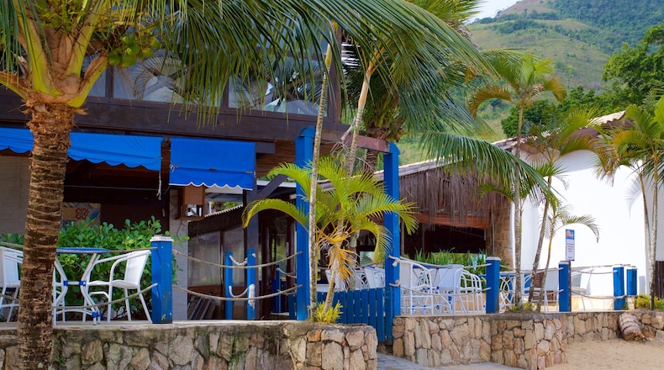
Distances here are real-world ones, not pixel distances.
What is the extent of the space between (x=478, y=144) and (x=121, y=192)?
19.1 ft

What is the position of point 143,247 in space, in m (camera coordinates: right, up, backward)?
(-2.12, -0.70, -9.10)

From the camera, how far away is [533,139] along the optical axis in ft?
43.5

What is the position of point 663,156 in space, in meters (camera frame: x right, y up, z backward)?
(5.89, 0.50, -14.35)

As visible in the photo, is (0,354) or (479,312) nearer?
(0,354)

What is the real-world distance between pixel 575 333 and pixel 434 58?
881 cm

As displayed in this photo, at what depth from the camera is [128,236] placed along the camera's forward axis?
9093mm

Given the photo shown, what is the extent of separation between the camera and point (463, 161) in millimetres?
11142

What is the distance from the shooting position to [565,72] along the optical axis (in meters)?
56.5

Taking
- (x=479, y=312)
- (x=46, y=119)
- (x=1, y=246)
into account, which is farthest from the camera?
(x=479, y=312)

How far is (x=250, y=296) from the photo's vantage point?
33.3 ft

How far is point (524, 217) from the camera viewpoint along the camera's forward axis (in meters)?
18.0

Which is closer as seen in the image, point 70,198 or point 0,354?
point 0,354

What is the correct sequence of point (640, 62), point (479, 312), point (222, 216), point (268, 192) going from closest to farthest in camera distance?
point (268, 192) → point (479, 312) → point (222, 216) → point (640, 62)

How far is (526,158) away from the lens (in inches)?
691

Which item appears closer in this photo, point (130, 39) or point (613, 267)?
point (130, 39)

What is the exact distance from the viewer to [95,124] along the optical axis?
31.0ft

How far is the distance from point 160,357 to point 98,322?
82 centimetres

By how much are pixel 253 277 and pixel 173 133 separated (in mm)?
2441

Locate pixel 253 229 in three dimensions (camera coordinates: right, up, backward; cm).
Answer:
(-112, -64, -1149)

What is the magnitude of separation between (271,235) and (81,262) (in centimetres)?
673

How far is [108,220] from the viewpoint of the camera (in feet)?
42.8

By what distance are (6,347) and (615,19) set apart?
6918 cm
